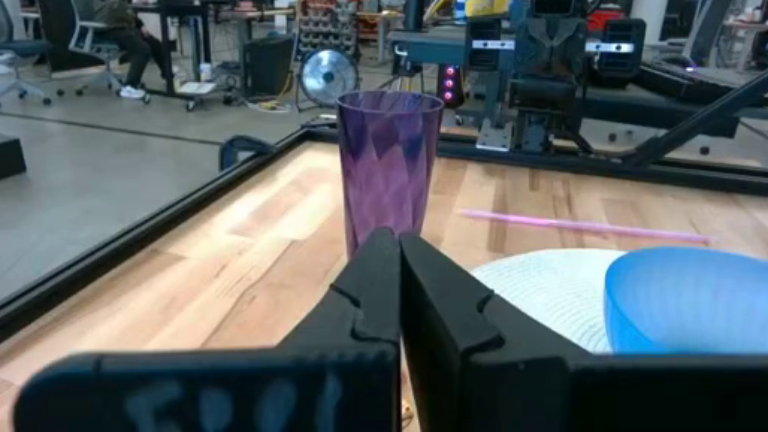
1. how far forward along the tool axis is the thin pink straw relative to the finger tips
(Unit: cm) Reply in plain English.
The thin pink straw lies ahead of the gripper tips, along the gripper axis, by 26.5 centimeters.
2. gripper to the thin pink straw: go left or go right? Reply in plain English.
Relative to the gripper, the thin pink straw is on the right.
